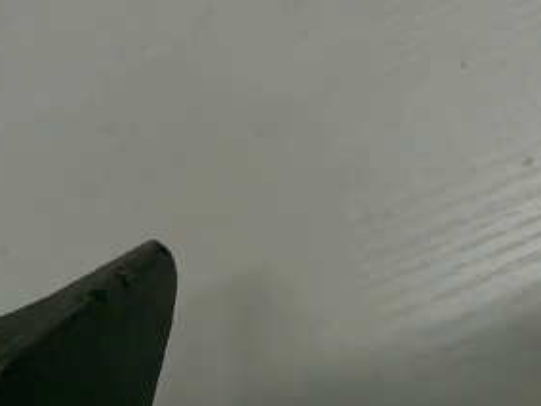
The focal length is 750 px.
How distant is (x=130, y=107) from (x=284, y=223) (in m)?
0.06

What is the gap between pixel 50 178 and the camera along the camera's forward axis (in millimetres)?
220

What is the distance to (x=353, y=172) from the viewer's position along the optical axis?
191 mm

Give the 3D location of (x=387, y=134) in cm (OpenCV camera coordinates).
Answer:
(3.0, -1.7, 18.9)

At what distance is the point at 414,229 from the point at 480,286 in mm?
21

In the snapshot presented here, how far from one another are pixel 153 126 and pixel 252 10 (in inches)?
1.64

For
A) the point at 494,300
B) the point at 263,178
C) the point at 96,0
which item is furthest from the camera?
the point at 96,0

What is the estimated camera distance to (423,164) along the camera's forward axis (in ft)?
0.61

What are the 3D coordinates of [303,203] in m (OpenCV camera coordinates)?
(0.009, 0.000, 0.194)

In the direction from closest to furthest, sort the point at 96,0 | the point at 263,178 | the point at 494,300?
the point at 494,300 < the point at 263,178 < the point at 96,0

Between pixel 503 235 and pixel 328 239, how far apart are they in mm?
44

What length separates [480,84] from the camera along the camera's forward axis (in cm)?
18.3

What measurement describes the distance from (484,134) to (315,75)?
48 mm

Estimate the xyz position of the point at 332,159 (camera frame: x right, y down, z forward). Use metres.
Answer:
(0.016, -0.011, 0.193)

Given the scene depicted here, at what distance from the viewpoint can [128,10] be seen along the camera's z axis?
0.721 feet

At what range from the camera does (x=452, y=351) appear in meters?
0.18

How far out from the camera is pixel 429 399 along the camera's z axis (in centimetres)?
17.7

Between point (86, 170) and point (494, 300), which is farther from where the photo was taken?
point (86, 170)

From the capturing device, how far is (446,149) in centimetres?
18.4

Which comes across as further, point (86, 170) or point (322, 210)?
point (86, 170)

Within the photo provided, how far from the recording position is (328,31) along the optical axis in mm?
199

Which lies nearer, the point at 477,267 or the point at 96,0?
the point at 477,267
